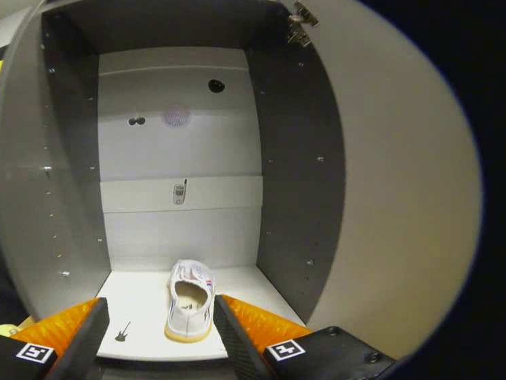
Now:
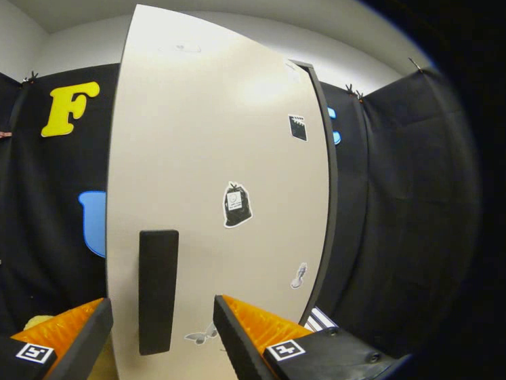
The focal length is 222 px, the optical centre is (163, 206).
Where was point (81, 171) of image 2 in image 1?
hidden
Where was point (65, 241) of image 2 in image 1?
hidden
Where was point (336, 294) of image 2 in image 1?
hidden
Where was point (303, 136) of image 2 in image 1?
moved
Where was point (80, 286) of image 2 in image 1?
hidden
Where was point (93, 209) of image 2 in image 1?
hidden
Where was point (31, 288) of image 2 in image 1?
out of view
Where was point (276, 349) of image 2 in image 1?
on the gripper
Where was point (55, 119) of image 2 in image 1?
out of view
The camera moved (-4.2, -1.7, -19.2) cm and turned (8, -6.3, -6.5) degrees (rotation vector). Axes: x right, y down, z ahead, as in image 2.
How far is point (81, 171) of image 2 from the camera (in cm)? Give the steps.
Match in image 1: hidden, so can't triangulate
Estimated depth ≈ 78.7 cm
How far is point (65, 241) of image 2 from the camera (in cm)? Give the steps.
Match in image 1: hidden, so can't triangulate
Estimated depth ≈ 79.9 cm
